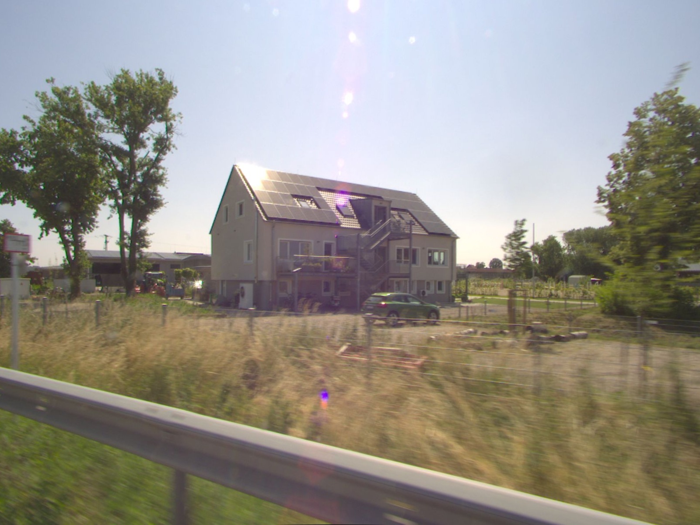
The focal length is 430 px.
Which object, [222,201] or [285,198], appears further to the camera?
[222,201]

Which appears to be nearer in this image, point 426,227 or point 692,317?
point 692,317

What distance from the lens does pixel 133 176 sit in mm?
33845

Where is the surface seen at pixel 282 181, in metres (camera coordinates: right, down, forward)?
(-5.36, -6.14, 33.99)

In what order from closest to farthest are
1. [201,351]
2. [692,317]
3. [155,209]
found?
[201,351] < [692,317] < [155,209]

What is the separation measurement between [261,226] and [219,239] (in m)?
8.32

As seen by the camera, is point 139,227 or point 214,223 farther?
point 214,223

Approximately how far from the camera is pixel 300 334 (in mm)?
8752

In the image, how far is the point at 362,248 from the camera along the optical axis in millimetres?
33671

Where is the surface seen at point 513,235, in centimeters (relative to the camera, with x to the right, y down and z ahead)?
(612, -97, 1645)

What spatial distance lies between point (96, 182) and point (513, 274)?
3565 cm

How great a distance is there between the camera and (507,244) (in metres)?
16.7

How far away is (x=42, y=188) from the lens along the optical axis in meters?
36.7

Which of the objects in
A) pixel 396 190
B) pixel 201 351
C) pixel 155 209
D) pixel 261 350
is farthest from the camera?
pixel 396 190

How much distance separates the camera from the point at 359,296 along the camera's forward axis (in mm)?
33800

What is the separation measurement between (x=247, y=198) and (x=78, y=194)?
686 inches

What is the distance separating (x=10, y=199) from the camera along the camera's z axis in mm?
36332

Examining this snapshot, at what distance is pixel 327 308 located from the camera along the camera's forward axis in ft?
101

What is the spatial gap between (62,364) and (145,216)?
29439 mm

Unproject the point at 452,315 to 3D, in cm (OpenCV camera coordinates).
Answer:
(670, 335, 2843)

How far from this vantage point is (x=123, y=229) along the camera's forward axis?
3396 cm

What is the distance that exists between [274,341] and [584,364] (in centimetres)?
872

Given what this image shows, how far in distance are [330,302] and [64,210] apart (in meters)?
26.9
